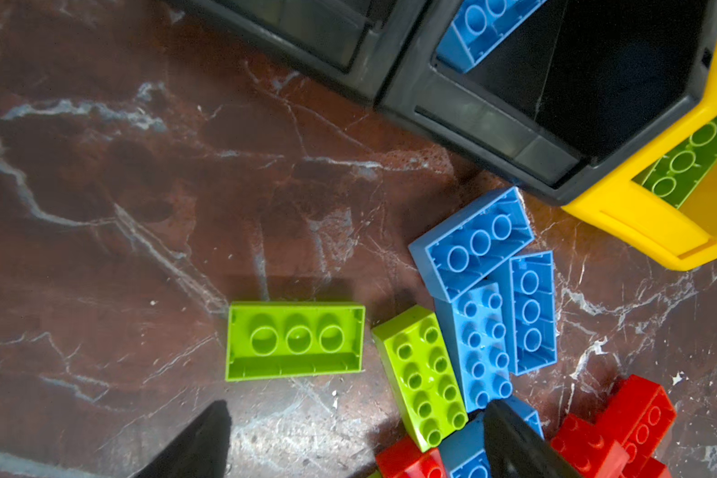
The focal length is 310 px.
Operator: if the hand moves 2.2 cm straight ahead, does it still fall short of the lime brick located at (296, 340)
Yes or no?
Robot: yes
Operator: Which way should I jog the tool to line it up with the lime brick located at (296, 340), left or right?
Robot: left
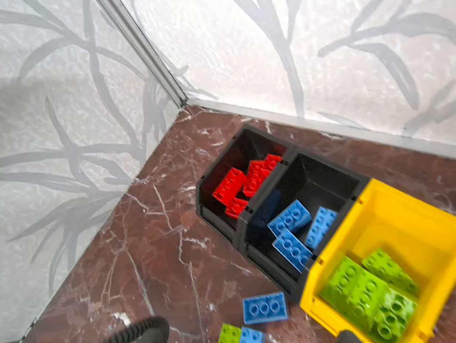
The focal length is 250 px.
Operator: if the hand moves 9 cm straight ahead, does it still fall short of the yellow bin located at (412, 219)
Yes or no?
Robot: yes
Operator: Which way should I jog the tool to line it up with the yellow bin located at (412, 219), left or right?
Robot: right
